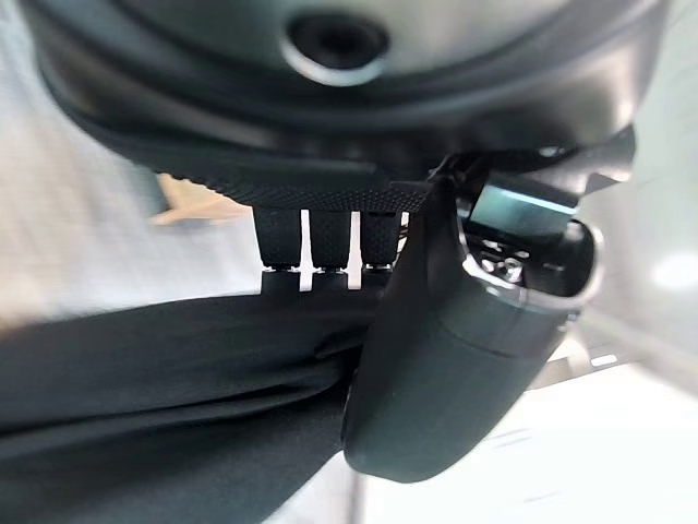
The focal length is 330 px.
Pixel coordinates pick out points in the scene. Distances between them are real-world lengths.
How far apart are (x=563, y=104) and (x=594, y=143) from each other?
0.014m

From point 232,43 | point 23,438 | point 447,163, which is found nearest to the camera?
point 232,43

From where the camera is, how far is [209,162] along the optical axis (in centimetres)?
6.3

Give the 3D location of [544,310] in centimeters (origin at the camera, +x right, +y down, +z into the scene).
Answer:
(3.1, 0.6, 5.7)

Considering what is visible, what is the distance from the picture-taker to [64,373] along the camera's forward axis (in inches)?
4.06

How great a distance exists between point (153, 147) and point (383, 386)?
0.070m

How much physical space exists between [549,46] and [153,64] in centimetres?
5.7

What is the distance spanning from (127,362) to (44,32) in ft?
0.299

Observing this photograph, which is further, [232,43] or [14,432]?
[14,432]

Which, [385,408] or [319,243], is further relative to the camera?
[319,243]

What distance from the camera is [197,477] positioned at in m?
0.102

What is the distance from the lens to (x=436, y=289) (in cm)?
6.1

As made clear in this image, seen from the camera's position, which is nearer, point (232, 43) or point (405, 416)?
point (232, 43)

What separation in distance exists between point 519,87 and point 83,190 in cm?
119.6

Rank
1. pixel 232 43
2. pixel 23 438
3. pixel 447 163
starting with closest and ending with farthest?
pixel 232 43, pixel 447 163, pixel 23 438

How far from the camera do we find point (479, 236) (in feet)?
0.224

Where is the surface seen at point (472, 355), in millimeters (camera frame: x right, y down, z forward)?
(21, 15, 63)

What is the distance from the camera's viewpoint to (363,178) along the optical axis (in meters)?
0.066

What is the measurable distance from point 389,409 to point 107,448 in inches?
3.57

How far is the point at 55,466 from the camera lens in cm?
9.6

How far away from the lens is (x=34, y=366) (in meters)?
0.102

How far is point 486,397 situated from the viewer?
7.1 centimetres

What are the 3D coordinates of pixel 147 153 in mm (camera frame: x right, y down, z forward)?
(-42, -24, 65)
